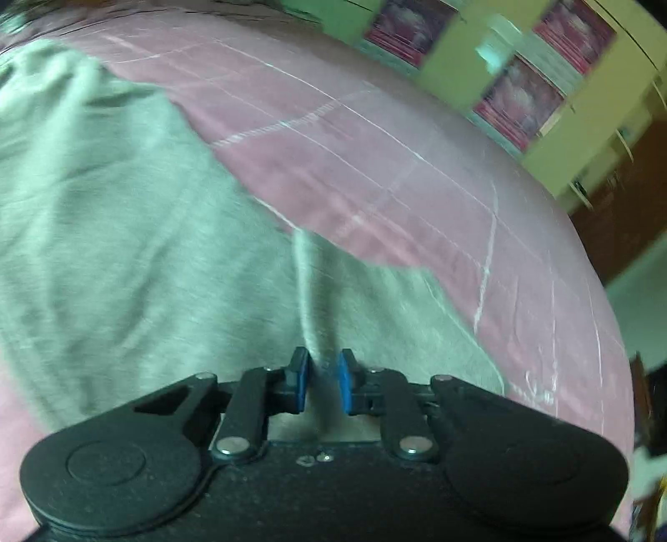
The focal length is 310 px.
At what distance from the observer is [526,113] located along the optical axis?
125.6 cm

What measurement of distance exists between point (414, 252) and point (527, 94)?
1661 millimetres

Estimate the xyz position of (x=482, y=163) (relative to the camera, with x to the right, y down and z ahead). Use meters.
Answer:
(0.339, -0.265, 0.595)

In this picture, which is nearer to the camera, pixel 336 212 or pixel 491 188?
pixel 336 212

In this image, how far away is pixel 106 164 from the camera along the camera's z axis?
17.6 cm

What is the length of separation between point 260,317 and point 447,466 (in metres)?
0.133

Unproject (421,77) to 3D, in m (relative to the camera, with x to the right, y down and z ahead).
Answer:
(0.515, -1.140, 1.406)

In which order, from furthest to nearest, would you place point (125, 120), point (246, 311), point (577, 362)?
1. point (577, 362)
2. point (125, 120)
3. point (246, 311)

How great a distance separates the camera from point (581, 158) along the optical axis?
4.015 feet

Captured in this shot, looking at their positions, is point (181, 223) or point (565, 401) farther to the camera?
point (565, 401)

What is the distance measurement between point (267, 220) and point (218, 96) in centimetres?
21.6

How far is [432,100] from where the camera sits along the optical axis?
0.771 m

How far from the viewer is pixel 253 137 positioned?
0.916 ft

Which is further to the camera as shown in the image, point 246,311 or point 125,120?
point 125,120

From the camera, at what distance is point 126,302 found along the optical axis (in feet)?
0.448

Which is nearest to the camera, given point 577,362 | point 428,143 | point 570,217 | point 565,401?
point 565,401

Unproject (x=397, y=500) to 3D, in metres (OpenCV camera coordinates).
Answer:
(0.012, 0.036, 0.042)

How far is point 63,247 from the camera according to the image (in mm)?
131

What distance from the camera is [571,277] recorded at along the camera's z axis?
1.610ft

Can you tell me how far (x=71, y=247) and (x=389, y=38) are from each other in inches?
72.96

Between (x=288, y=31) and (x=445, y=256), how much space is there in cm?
80.6

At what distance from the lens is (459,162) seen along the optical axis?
505 millimetres

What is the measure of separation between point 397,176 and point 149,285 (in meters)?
0.298
